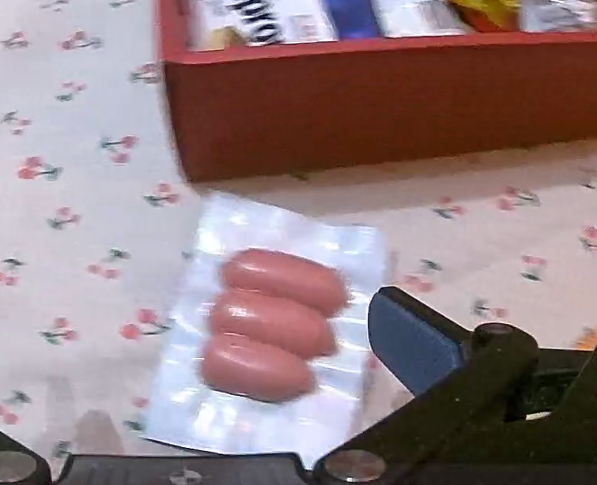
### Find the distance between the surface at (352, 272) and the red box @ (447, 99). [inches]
2.9 in

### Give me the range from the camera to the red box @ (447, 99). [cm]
21.4 cm

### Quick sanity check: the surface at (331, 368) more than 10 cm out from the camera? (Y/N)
Y

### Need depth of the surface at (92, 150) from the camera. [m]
0.240 m

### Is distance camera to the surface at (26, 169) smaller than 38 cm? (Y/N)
Y

